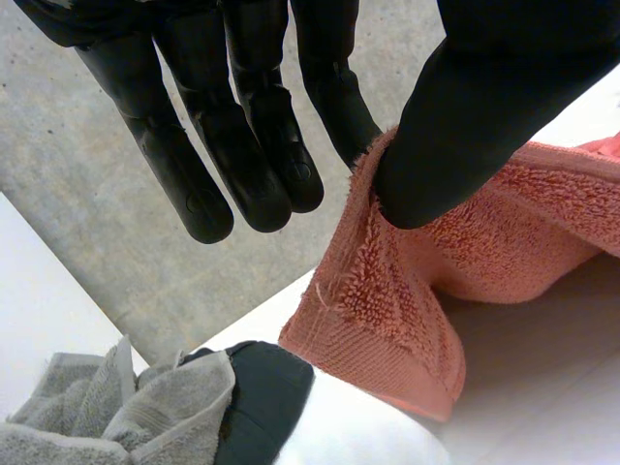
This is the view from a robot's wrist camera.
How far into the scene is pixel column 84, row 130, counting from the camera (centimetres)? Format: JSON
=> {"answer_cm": 65.1}
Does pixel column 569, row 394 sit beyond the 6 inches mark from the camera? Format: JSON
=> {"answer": true}
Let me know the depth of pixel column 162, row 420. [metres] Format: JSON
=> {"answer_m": 0.320}
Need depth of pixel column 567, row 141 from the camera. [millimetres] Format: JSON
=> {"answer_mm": 627}
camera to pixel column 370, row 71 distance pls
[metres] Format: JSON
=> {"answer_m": 0.742}
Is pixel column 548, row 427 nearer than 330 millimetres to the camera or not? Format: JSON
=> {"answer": true}
